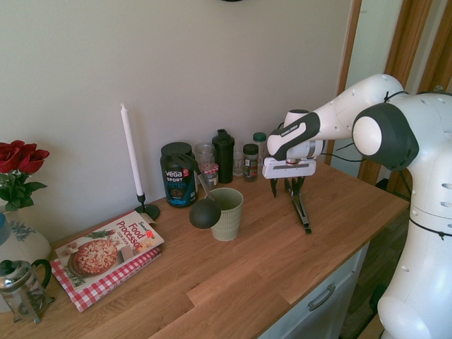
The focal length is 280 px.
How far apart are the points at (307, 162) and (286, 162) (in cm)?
7.7
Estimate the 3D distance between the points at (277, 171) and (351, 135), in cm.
39.4
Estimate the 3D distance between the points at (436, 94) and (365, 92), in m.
0.113
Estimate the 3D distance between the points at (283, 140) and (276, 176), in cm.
25.4
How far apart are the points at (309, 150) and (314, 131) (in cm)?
17.5
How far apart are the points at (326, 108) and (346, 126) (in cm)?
7.3
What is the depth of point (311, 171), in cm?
103.8
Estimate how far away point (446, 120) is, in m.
0.451
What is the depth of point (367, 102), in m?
0.544
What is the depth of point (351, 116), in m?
0.589
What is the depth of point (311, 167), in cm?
103.0
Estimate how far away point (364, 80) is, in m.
0.560
